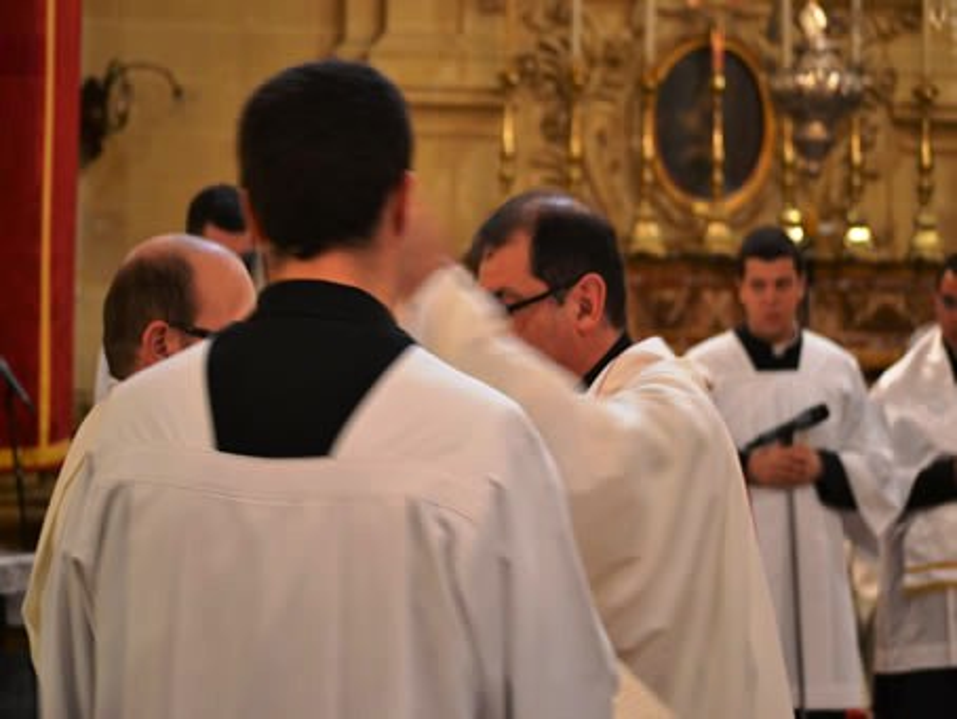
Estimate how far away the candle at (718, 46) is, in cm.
998.4
